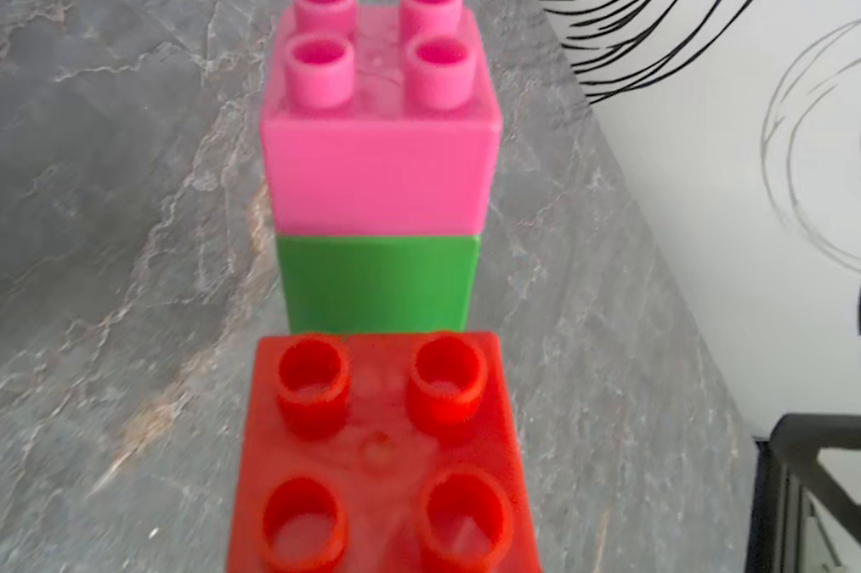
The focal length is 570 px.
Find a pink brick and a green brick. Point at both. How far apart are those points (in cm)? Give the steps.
Pink brick: pixel (378, 150), depth: about 7.4 cm
Green brick: pixel (344, 266), depth: about 8.8 cm
Gap across the image: about 1.6 cm
Depth gap = 8.8 - 7.4 = 1.4 cm
Straight-line distance = sqrt(gap across the image^2 + depth gap^2) = sqrt(1.6^2 + 1.4^2) = 2.1 cm
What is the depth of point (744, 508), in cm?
47.1
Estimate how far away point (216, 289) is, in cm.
20.6
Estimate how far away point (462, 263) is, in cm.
8.9
